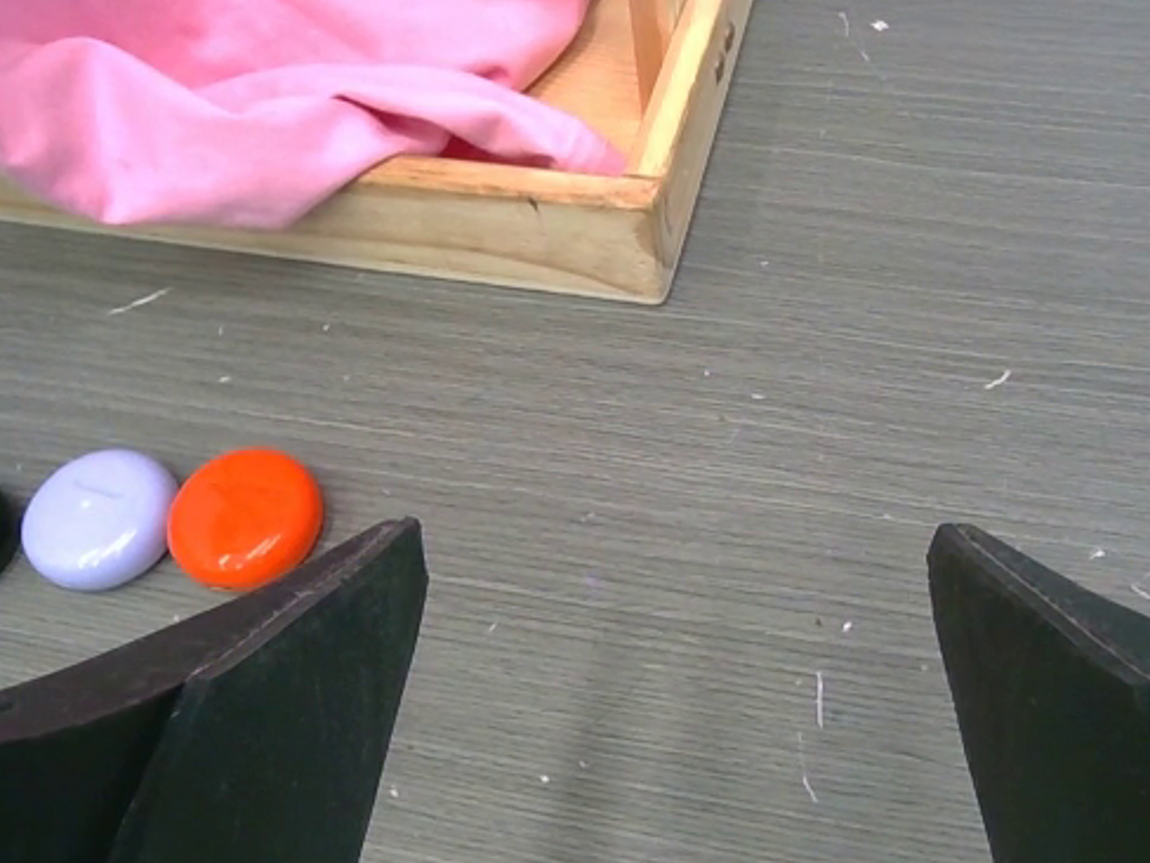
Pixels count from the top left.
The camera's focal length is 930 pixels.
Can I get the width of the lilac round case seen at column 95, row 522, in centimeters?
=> Best guess: 4.7 cm.
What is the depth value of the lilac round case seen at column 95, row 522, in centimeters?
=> Looks like 29.9 cm.
